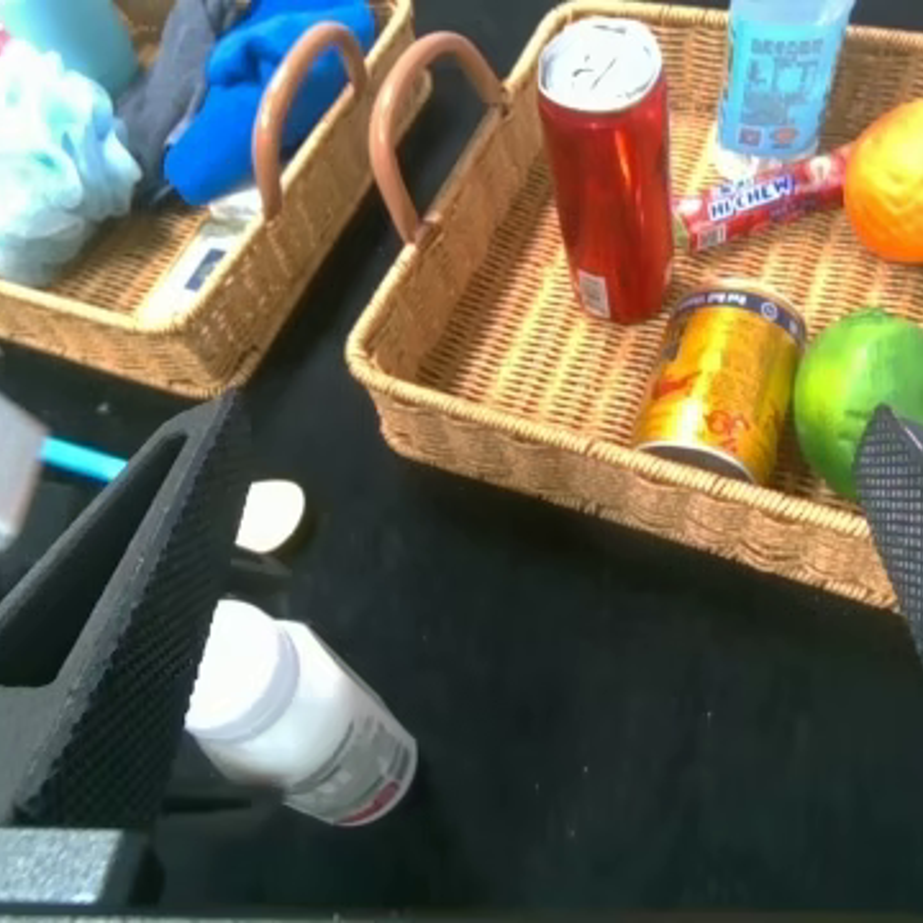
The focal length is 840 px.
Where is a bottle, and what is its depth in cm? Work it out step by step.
Location: (293, 731)
Opposite edges: (271, 788), (333, 653)
Span in pixels = √((333 - 271)² + (788 - 653)²) = 149 px
True span ≈ 4.8 cm
Depth = focal length · true span / span in pixels = 840 · 4.8 / 149 = 27.1 cm
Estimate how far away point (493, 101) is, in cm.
46.7
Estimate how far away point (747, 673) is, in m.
0.36
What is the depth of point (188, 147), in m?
0.50
